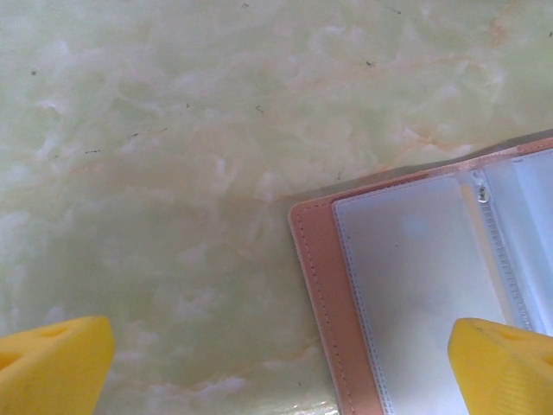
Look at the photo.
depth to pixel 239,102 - 5.5 inches
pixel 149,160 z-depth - 5.2 inches
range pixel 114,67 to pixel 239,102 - 2.1 inches
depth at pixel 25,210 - 4.9 inches
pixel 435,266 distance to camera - 5.4 inches
